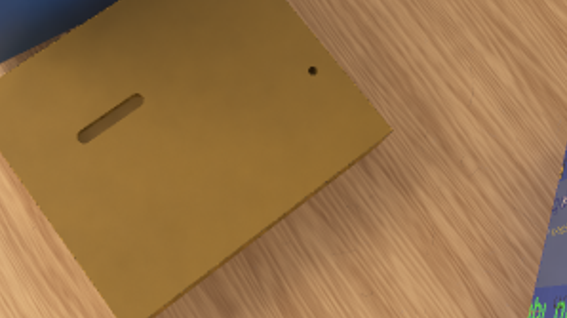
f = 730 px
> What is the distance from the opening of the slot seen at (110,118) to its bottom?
approximately 5 mm
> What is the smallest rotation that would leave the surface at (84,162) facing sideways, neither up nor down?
approximately 90 degrees
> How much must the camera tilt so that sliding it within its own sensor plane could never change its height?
approximately 15 degrees
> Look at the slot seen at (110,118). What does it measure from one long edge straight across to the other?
approximately 7 mm
